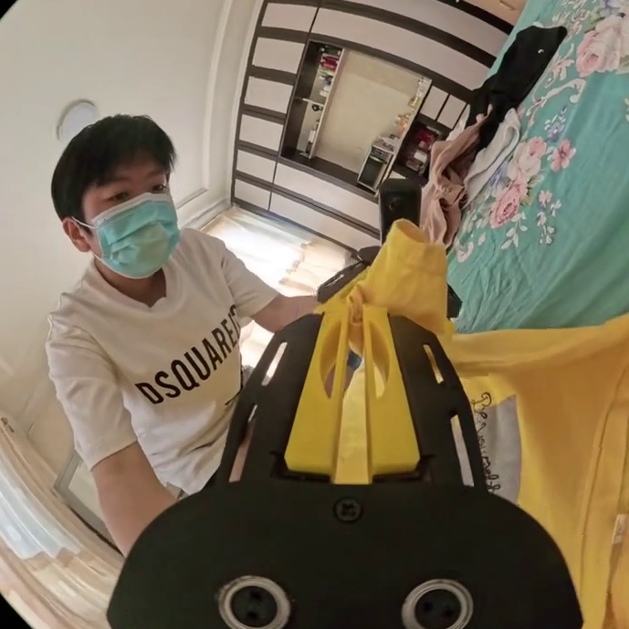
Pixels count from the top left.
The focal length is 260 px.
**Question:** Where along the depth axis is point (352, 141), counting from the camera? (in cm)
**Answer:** ~370 cm

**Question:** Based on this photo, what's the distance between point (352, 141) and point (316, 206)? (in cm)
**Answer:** ~135 cm

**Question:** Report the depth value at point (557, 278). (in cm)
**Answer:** ~24 cm

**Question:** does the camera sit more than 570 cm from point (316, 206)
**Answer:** no

